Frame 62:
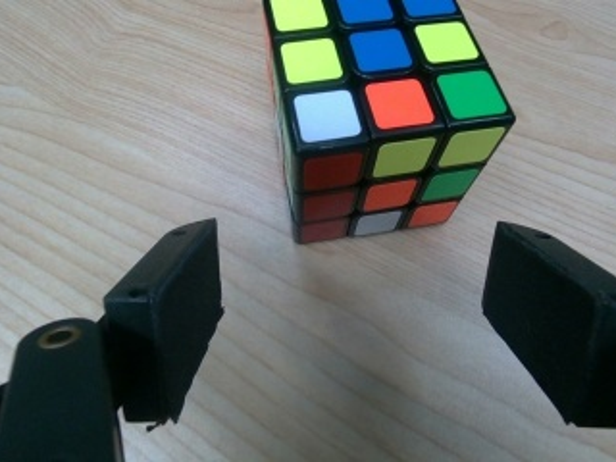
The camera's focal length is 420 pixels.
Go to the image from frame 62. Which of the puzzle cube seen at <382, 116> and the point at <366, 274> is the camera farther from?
point at <366, 274>
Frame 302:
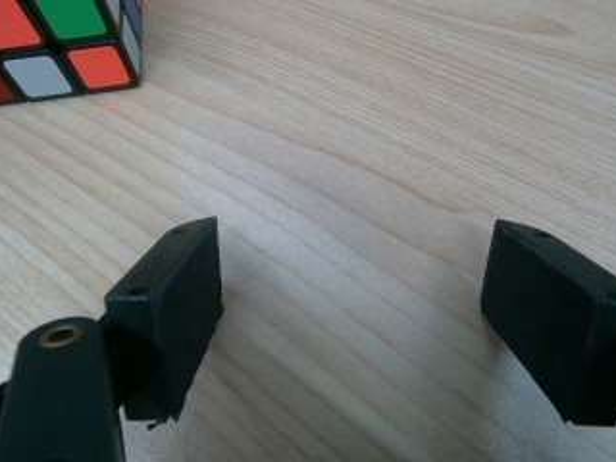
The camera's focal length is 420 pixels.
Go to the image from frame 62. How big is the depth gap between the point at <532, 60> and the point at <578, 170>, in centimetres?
2.5
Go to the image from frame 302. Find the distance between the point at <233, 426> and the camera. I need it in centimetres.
9.2
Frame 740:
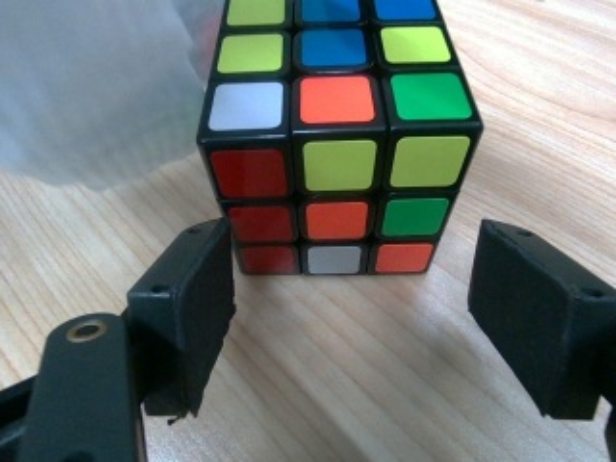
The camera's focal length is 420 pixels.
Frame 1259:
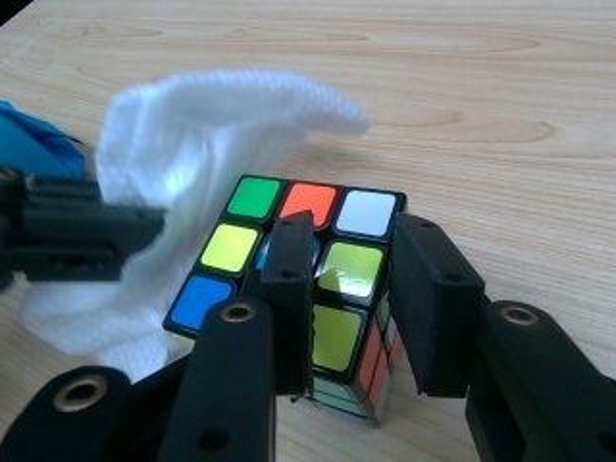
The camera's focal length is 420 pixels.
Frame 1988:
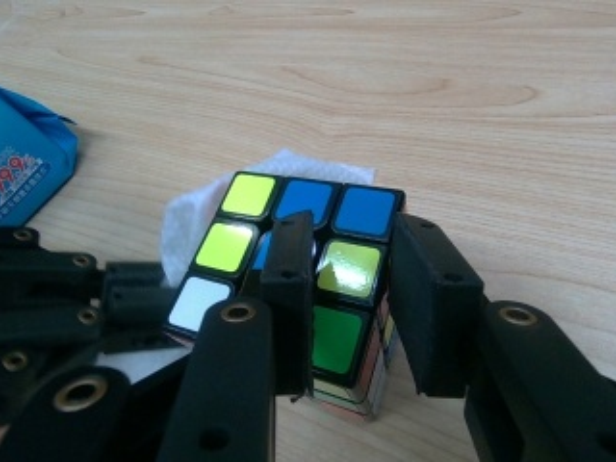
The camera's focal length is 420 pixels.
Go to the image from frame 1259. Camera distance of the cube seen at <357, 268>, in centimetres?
9.3
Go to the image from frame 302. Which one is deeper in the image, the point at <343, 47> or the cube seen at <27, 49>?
point at <343, 47>
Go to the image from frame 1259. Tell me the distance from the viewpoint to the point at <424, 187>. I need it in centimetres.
18.8
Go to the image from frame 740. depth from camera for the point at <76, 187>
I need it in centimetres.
15.2
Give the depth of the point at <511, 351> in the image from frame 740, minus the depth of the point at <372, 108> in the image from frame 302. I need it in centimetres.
-5.6
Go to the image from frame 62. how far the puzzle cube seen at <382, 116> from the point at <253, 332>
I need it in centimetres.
7.8
